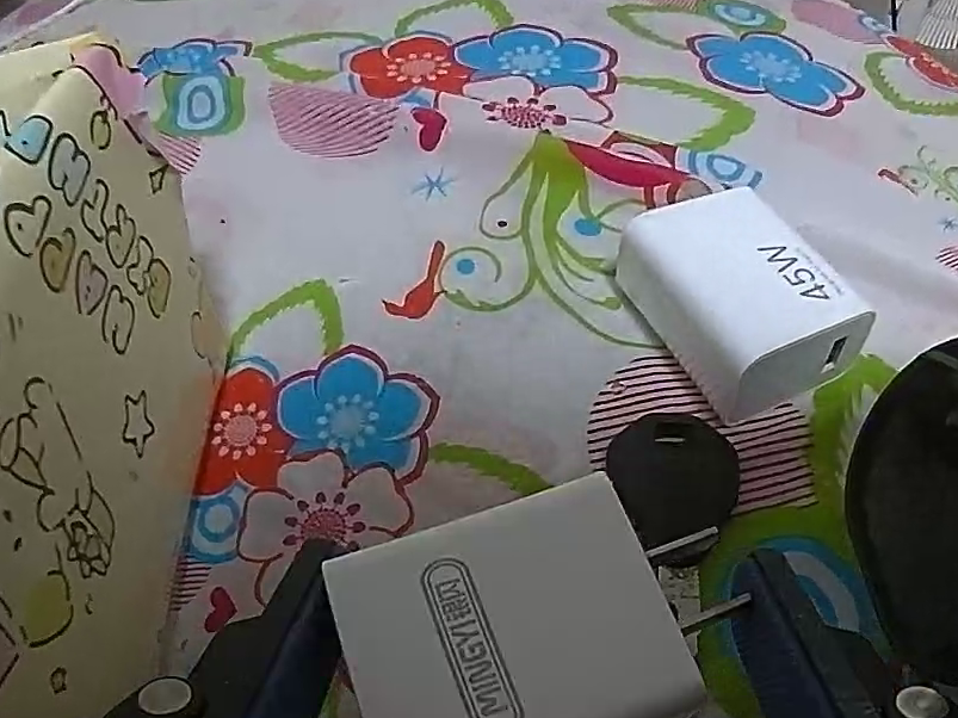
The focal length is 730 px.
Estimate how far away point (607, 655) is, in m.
0.092
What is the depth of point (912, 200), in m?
0.245
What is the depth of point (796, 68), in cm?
31.3
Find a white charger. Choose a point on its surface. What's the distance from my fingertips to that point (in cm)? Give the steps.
Where the fingertips would meet: at (534, 555), depth ≈ 13.1 cm
White charger: at (745, 303), depth ≈ 17.1 cm
Ahead = object depth - fingertip depth = 17.1 - 13.1 = 4.0 cm
Right of the fingertips ≈ 5.0 cm
Down from the fingertips ≈ -4.9 cm
Distance = sqrt(ahead^2 + right^2 + down^2) = sqrt(4.0^2 + 5.0^2 + (-4.9)^2) = 8.1 cm
